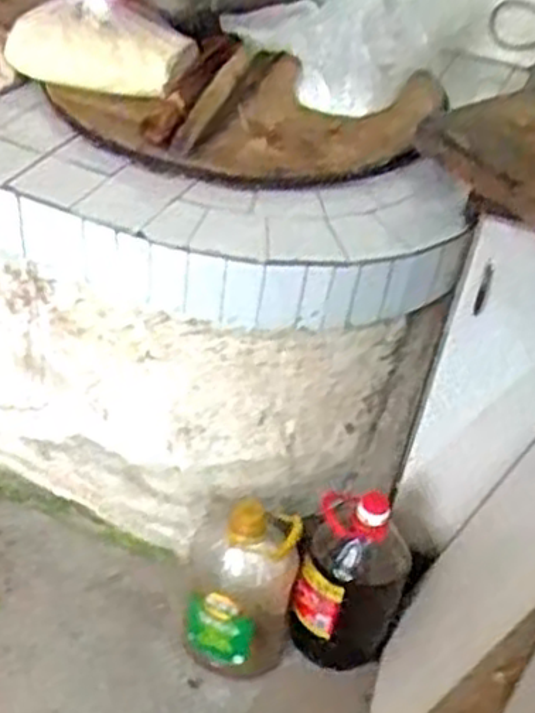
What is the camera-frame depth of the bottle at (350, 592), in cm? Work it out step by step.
Edges: (374, 490), (330, 669)
Physical size across the line of sight ≈ 30.1 cm
Size in pixels = √((374 − 330)² + (669 − 490)²) = 184 px
Focal length ≈ 940 px
Depth = focal length × physical size / size in pixels = 940 × 30.1 / 184 = 153.8 cm
